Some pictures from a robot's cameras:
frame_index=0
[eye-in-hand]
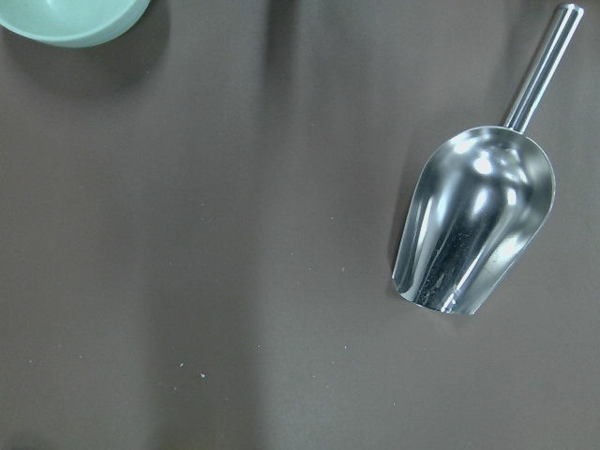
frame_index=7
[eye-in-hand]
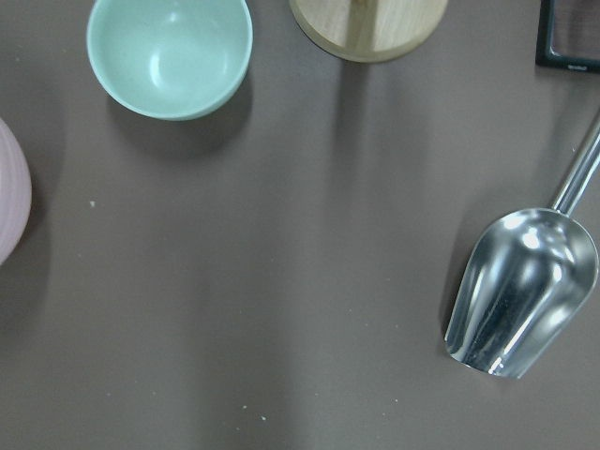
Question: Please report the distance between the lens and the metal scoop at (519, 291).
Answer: Around 35.8 cm.

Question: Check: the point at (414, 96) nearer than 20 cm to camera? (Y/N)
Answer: N.

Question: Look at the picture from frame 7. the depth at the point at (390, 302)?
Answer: Around 38.2 cm.

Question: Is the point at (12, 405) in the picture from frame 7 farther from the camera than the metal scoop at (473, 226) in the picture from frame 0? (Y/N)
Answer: Y.

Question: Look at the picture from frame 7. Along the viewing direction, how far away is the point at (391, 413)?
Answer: Around 37.6 cm.

